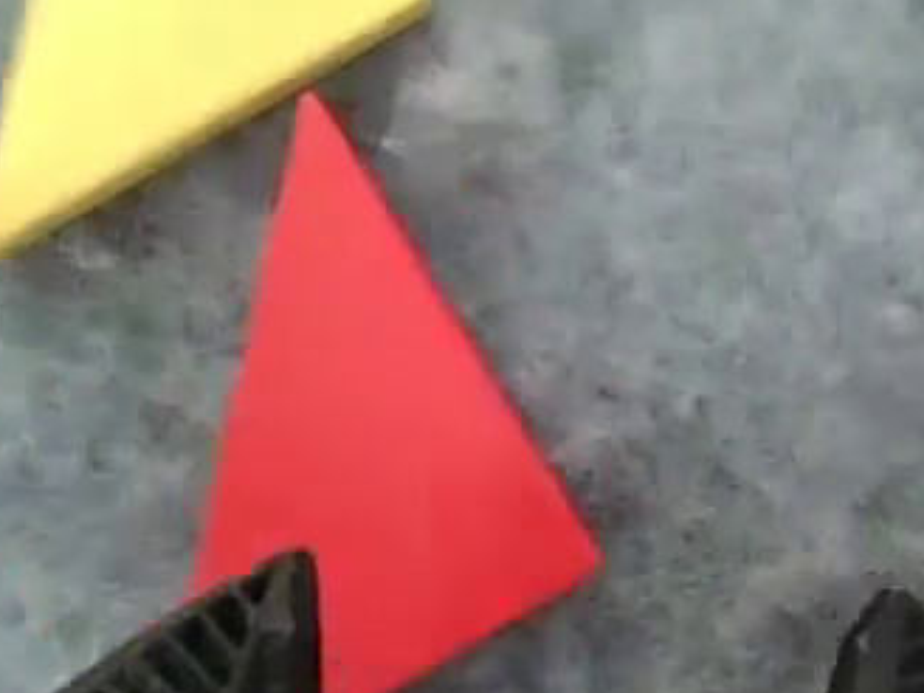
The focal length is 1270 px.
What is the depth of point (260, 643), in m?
0.117
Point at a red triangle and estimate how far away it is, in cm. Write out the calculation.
Location: (390, 435)
Endpoints: (211, 485), (464, 326)
Apparent span = sqrt((464 - 211)^2 + (485 - 326)^2) = 299 px
Real span: about 4.1 cm
Depth = focal length * real span / apparent span = 1270 * 4.1 / 299 = 17.4 cm
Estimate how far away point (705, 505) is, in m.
0.165
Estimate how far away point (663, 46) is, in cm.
16.9
